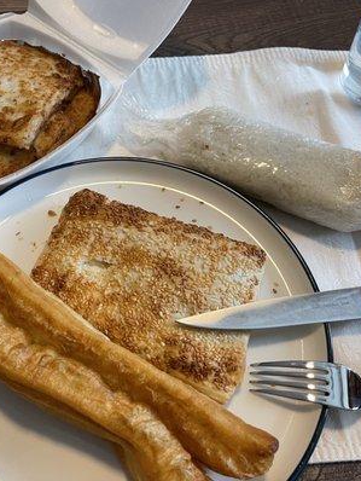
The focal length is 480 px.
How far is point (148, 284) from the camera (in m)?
0.283
